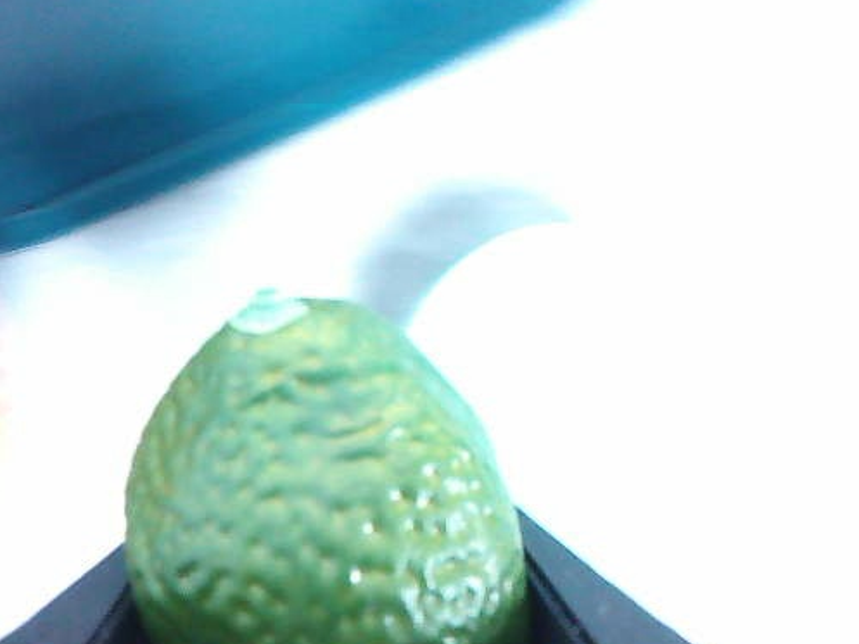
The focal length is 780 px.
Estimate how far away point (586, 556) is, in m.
0.332
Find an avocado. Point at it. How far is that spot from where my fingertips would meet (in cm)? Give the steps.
Where the fingertips would meet: pixel (349, 527), depth ~ 12.3 cm
Avocado: pixel (325, 529), depth ~ 7.7 cm
Forward = object depth - fingertip depth = 7.7 - 12.3 = -4.6 cm
Right of the fingertips ~ -0.3 cm
Down from the fingertips ~ -1.1 cm
Distance = sqrt(forward**2 + right**2 + down**2) = sqrt((-4.6)**2 + (-0.3)**2 + (-1.1)**2) = 4.7 cm
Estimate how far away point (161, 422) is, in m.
0.090
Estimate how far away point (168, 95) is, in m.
0.275
